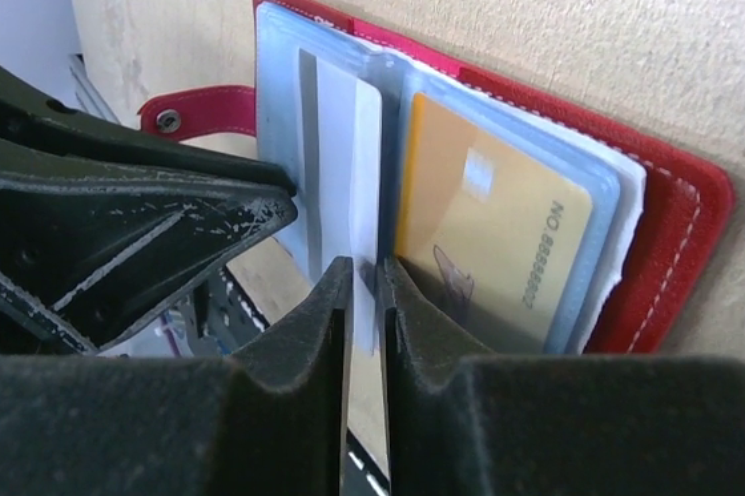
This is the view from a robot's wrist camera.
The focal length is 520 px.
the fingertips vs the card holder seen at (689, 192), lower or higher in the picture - lower
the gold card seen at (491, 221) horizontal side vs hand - right
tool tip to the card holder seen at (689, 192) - 0.087 m
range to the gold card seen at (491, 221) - 0.111 m
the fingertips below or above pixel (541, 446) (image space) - above
